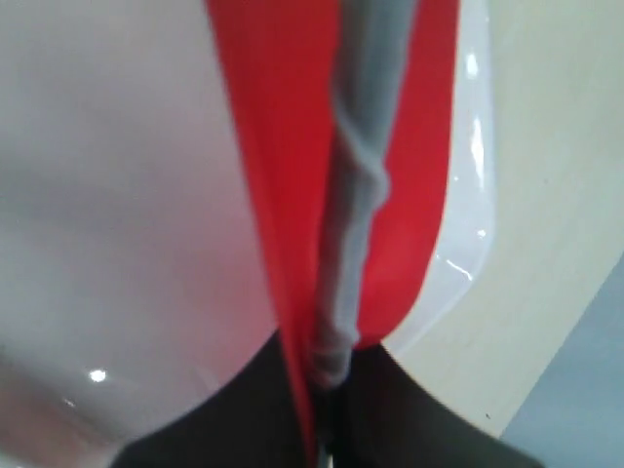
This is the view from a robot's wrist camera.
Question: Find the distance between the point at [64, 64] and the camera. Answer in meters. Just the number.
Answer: 0.122

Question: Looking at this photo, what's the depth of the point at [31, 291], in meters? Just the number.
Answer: 0.138

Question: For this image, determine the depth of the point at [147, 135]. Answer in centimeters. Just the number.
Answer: 14.3

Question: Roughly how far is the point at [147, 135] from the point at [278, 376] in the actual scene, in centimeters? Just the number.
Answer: 9.2

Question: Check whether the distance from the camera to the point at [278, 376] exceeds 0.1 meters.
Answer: no

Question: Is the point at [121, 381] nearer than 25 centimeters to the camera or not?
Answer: yes

